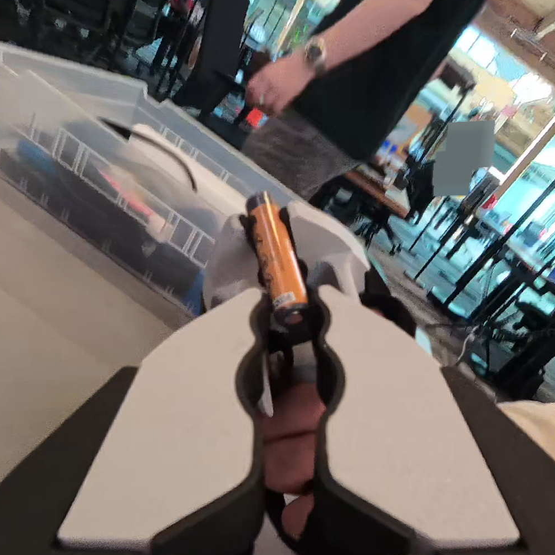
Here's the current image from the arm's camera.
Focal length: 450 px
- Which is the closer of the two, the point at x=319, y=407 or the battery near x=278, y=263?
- It's the battery near x=278, y=263.
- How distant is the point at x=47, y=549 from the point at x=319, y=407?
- roughly 0.144 meters
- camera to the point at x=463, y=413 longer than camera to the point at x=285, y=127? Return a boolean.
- False
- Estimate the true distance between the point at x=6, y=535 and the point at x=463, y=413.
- I get 0.076 meters.
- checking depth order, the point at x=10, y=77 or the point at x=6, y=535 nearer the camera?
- The point at x=6, y=535 is the nearer one.
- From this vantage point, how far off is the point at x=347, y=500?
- Somewhere near 0.064 meters.
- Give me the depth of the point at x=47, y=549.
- Depth: 0.059 meters.
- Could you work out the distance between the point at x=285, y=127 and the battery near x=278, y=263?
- Around 1.196 meters, point to point.
